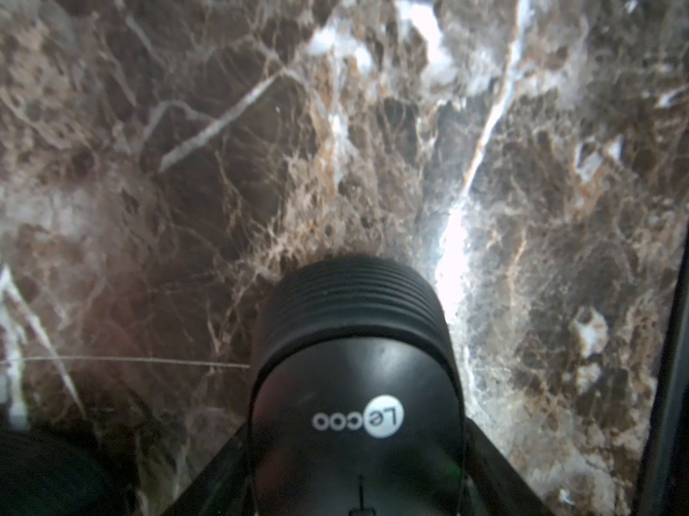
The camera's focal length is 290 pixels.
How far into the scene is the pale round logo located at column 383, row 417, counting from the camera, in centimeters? 6.6 cm
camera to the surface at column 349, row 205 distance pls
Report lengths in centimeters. 9.1 cm
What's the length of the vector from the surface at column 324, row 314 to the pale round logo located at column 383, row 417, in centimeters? 2.6 cm
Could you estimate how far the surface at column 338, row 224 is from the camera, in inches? 3.6 in
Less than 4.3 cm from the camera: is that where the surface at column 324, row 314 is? Nope
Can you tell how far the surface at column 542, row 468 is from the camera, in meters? 0.101 m
